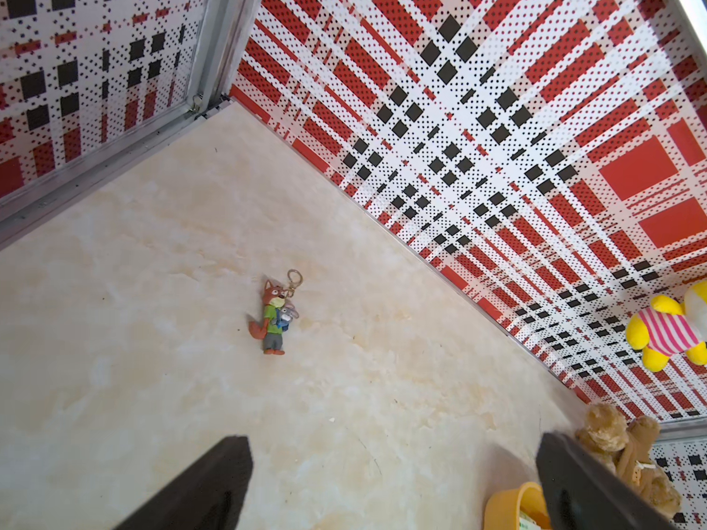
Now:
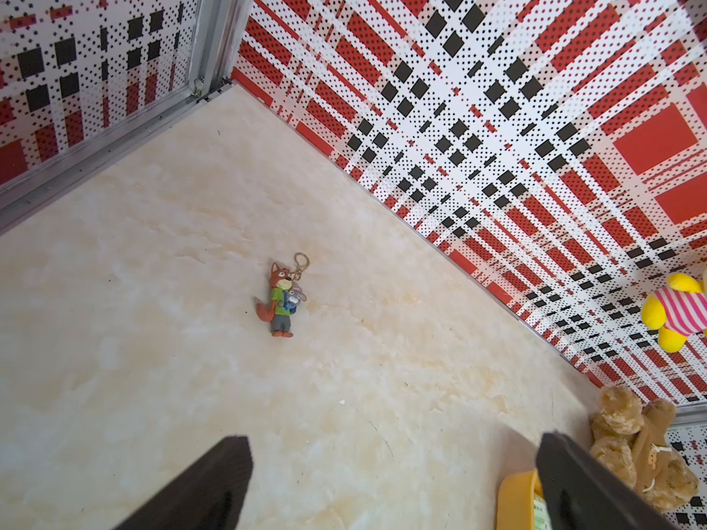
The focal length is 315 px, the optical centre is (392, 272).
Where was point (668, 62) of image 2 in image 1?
[649, 98]
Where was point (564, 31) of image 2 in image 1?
[552, 65]
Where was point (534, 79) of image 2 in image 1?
[524, 108]
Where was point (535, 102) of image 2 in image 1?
[525, 129]
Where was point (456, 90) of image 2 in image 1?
[449, 115]
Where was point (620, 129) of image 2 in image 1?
[605, 157]
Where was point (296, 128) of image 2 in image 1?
[293, 145]
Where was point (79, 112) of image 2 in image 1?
[77, 129]
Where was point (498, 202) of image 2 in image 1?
[489, 222]
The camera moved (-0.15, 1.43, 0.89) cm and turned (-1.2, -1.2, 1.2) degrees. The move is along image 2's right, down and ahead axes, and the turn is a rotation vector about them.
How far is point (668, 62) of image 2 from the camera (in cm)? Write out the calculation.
Match in image 1: (649, 98)
Lens distortion: small, but non-square pixels can throw off triangulation
Depth by eye ~ 36.4 cm
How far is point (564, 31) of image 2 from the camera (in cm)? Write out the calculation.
Match in image 1: (552, 65)
Lens distortion: small, but non-square pixels can throw off triangulation
Depth by eye ~ 36.9 cm
